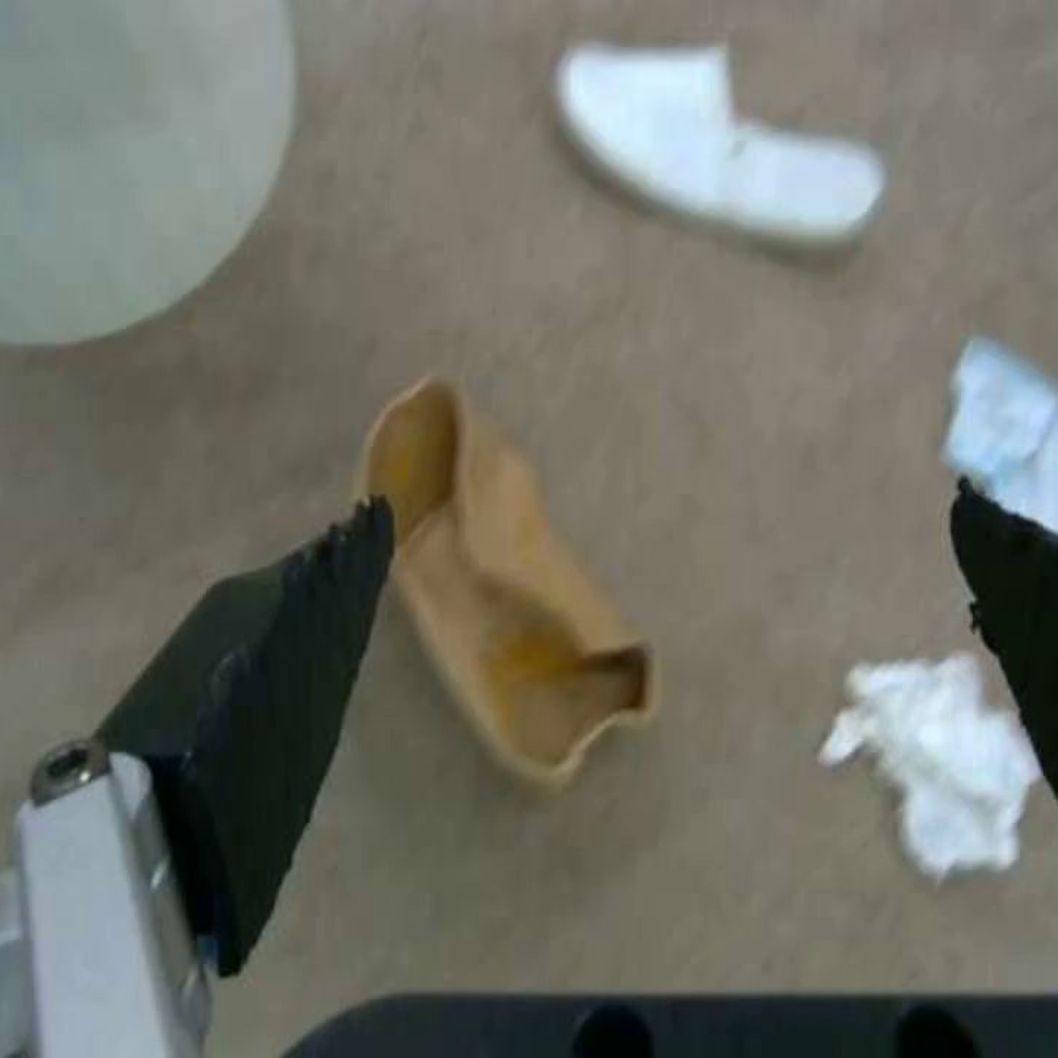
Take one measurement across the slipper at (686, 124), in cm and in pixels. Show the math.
True size ~ 24.9 cm
Edge pixels: (558, 67), (875, 208)
Size in pixels = sqrt((875 - 558)**2 + (208 - 67)**2) = 347 px
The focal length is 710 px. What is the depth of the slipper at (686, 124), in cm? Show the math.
Depth = focal length * true size / size in pixels = 710 * 24.9 / 347 = 50.9 cm
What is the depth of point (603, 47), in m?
0.583
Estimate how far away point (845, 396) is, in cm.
50.2
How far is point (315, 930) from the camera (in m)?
0.331
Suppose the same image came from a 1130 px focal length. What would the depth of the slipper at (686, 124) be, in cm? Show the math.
Depth = focal length * true size / size in pixels = 1130 * 24.9 / 347 = 81.1 cm
